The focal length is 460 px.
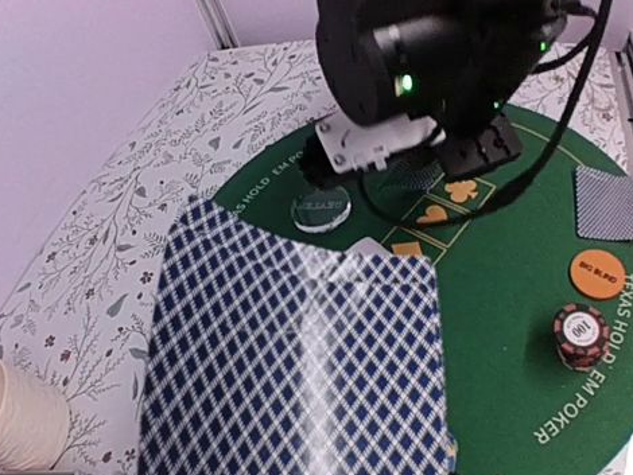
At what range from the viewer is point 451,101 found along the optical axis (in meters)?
0.248

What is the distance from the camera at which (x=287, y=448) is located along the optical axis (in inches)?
2.83

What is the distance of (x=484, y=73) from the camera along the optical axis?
21.6cm

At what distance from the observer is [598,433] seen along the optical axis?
0.255 meters

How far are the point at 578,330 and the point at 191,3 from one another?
0.821 metres

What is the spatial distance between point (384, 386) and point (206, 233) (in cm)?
4.6

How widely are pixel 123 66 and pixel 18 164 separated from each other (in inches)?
9.49

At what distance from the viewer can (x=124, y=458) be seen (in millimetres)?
342

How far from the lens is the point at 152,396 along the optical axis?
7.1 centimetres

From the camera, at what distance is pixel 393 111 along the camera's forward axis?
0.196 meters

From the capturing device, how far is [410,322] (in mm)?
93

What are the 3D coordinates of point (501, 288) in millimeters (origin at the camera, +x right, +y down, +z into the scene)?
(150, 40, 351)

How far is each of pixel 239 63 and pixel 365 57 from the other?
62.9cm

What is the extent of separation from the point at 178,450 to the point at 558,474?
28.5 centimetres

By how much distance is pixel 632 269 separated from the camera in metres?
0.322

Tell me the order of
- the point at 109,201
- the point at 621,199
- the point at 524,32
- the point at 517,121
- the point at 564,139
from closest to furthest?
the point at 524,32, the point at 621,199, the point at 564,139, the point at 517,121, the point at 109,201

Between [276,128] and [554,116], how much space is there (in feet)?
1.120

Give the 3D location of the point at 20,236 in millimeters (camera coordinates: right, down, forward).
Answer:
(-406, -7, 543)

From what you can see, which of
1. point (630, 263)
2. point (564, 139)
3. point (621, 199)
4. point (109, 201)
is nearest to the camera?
point (630, 263)

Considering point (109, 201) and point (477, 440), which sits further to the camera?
point (109, 201)

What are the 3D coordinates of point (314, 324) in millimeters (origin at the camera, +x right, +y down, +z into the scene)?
(0, 17, 86)

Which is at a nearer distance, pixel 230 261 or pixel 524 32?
pixel 230 261

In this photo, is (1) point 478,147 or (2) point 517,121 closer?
(1) point 478,147
